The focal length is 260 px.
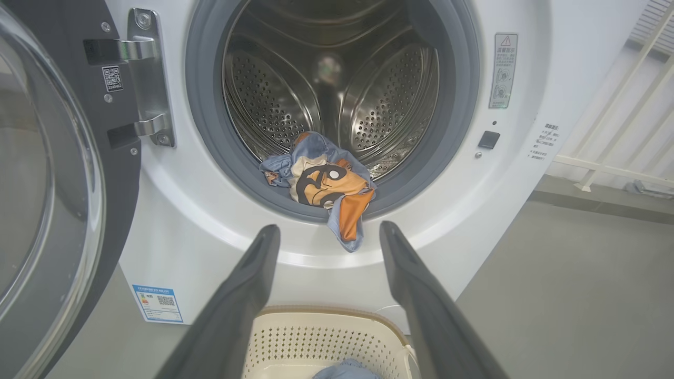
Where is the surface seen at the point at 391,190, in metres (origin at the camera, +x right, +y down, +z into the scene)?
(0.080, -0.017, 0.375)

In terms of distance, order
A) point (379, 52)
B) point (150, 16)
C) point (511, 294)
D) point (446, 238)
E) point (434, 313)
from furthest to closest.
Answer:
point (511, 294)
point (379, 52)
point (446, 238)
point (150, 16)
point (434, 313)

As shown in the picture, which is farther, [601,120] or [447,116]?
[601,120]

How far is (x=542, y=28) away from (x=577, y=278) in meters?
0.974

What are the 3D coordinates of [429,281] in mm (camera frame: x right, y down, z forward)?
(26, 23, 72)

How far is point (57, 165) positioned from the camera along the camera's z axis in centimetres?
15.8

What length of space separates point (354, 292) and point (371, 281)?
0.038 metres

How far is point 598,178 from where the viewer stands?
140.7 centimetres

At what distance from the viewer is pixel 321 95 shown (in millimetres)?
623

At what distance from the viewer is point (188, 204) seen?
345 mm

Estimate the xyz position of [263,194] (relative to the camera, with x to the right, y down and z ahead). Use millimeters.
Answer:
(-102, -11, 355)

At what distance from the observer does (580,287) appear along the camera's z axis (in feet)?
2.688

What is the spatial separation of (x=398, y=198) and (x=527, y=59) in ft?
0.724

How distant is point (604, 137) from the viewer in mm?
1263

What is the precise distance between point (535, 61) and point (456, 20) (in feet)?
0.346

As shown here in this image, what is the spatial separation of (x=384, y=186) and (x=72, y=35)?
366mm

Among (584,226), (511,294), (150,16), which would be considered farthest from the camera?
(584,226)

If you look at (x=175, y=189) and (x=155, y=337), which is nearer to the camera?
(x=175, y=189)

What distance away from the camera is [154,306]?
0.448m

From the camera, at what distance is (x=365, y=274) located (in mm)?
430

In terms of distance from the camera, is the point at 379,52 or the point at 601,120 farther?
the point at 601,120

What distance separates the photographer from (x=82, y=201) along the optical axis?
15.8 cm

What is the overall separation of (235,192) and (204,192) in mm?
41
